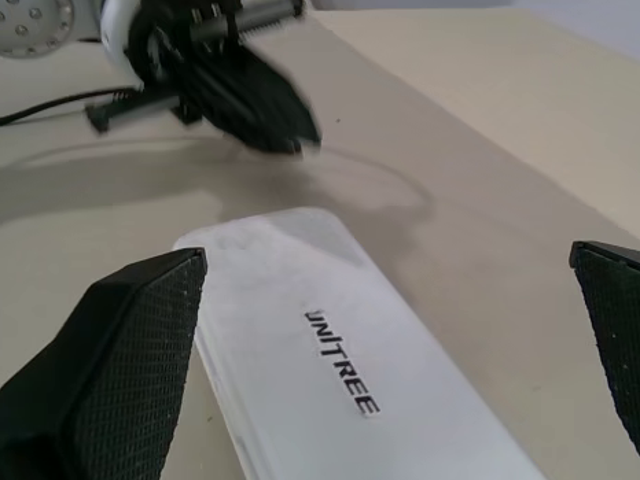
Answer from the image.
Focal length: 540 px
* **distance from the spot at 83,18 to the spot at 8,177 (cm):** 11.6
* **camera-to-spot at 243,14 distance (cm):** 25.6
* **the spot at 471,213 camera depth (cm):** 35.4
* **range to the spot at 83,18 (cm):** 28.8
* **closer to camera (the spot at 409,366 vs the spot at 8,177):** spot at 409,366
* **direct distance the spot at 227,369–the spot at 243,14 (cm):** 16.5
